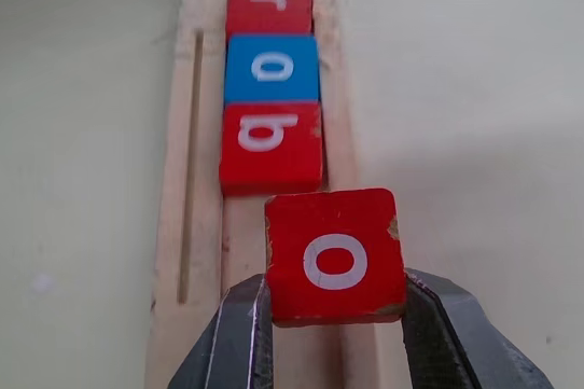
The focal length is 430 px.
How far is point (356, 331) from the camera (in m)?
0.12
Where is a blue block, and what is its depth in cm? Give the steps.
Position in the image: (264, 82)
Edges: (226, 68), (317, 68)
Apparent size = 317 - 226 = 91 px
Actual size ~ 3.1 cm
Depth = focal length * actual size / apparent size = 430 * 3.1 / 91 = 14.6 cm
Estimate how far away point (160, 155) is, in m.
0.14
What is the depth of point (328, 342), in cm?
11.6
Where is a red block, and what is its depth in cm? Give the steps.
Position in the image: (334, 256)
Edges: (267, 261), (401, 254)
Apparent size = sqrt((401 - 267)**2 + (261 - 254)**2) = 134 px
Actual size ~ 3.0 cm
Depth = focal length * actual size / apparent size = 430 * 3.0 / 134 = 9.6 cm
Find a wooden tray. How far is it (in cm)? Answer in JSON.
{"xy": [209, 247], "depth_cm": 12.6}
